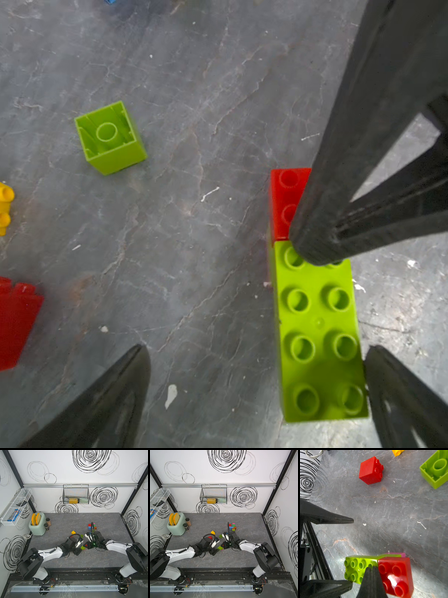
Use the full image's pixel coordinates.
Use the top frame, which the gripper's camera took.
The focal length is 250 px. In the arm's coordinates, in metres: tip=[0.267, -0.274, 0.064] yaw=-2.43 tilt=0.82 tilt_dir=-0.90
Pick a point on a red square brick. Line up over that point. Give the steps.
Red square brick: pixel (282, 202)
Going straight down, the gripper lands at: (254, 351)
Offset right in the picture ≈ 0.012 m
Offset up in the picture ≈ 0.063 m
Picture right, in the arm's axes = (cos(yaw), sin(yaw)) = (cos(-2.43), sin(-2.43)) = (-0.757, -0.653)
Picture up, in the arm's axes = (-sin(yaw), cos(yaw)) = (0.653, -0.757)
Move = offset right · picture right + offset up · picture up = 0.012 · (-0.757, -0.653) + 0.063 · (0.653, -0.757) = (0.032, -0.056) m
New position = tip + move = (0.267, -0.274) + (0.032, -0.056) = (0.299, -0.330) m
Distance to move = √(0.032² + (-0.056)²) = 0.064 m
Lined up already (within 0.02 m)? 0.064 ≥ 0.02, so no
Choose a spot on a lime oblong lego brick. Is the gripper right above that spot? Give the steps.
Lime oblong lego brick: pixel (319, 333)
Going straight down, the gripper lands at: (254, 351)
Offset right in the picture ≈ 0.025 m
Offset up in the picture ≈ 0.012 m
Picture right, in the arm's axes = (cos(yaw), sin(yaw)) = (cos(-2.43), sin(-2.43)) = (-0.757, -0.653)
Picture up, in the arm's axes = (-sin(yaw), cos(yaw)) = (0.653, -0.757)
Move = offset right · picture right + offset up · picture up = 0.025 · (-0.757, -0.653) + 0.012 · (0.653, -0.757) = (-0.011, -0.025) m
New position = tip + move = (0.267, -0.274) + (-0.011, -0.025) = (0.256, -0.299) m
Distance to move = √((-0.011)² + (-0.025)²) = 0.027 m
Lined up (within 0.02 m)? 0.027 ≥ 0.02, so no
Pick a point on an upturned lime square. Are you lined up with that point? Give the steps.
Upturned lime square: pixel (110, 135)
Going straight down, the gripper lands at: (254, 351)
Offset right in the picture ≈ -0.094 m
Offset up in the picture ≈ 0.125 m
Picture right, in the arm's axes = (cos(yaw), sin(yaw)) = (cos(-2.43), sin(-2.43)) = (-0.757, -0.653)
Picture up, in the arm's axes = (-sin(yaw), cos(yaw)) = (0.653, -0.757)
Move = offset right · picture right + offset up · picture up = -0.094 · (-0.757, -0.653) + 0.125 · (0.653, -0.757) = (0.153, -0.033) m
New position = tip + move = (0.267, -0.274) + (0.153, -0.033) = (0.420, -0.307) m
Distance to move = √(0.153² + (-0.033)²) = 0.157 m
Lined up (within 0.02 m)? 0.157 ≥ 0.02, so no
